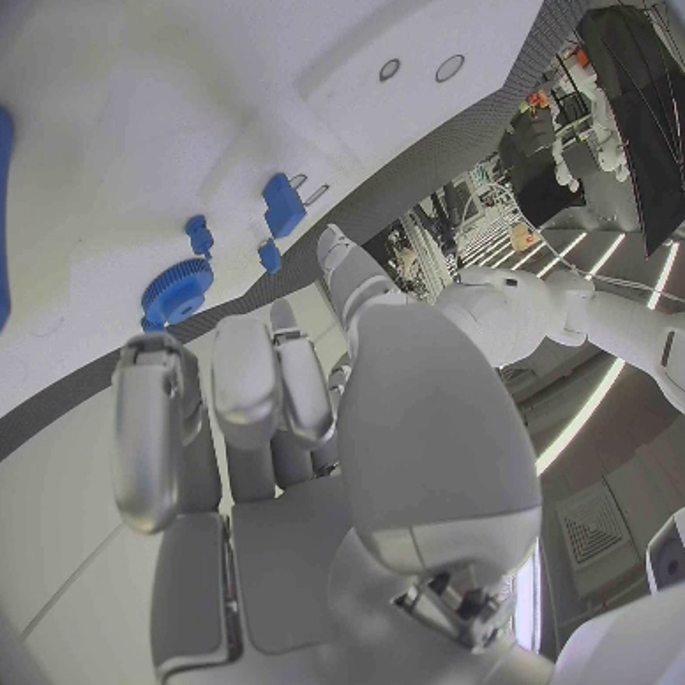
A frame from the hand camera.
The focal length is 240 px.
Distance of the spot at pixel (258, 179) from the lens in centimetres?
12.4
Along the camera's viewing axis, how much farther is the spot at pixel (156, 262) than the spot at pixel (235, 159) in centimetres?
2.5
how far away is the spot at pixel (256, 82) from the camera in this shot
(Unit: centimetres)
6.8
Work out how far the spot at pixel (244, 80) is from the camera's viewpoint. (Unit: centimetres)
6.4
